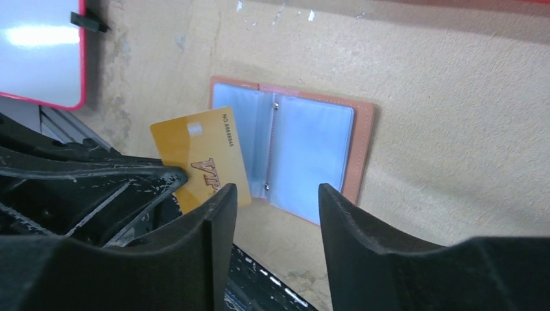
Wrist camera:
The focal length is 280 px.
Would shoving the red-rimmed whiteboard at <39, 52> leftward bring it closer to the middle of the picture?
Answer: No.
If air were blown at the red-rimmed whiteboard at <39, 52> from the outside inward toward the photo's middle, which way would the red-rimmed whiteboard at <39, 52> be pushed, right or left?
Answer: Right.
